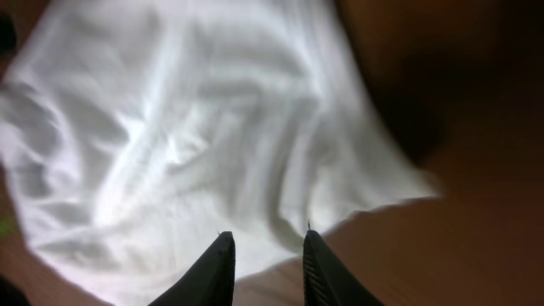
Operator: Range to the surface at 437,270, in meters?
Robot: 0.165 meters
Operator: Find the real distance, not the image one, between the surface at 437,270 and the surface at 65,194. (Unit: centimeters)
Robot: 27.1 centimeters
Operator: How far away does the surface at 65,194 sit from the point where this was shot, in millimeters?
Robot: 217 millimeters
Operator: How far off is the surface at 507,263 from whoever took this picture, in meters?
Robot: 0.155 meters
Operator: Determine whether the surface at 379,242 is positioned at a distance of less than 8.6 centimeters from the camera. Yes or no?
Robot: no
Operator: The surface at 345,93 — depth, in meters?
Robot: 0.152 meters
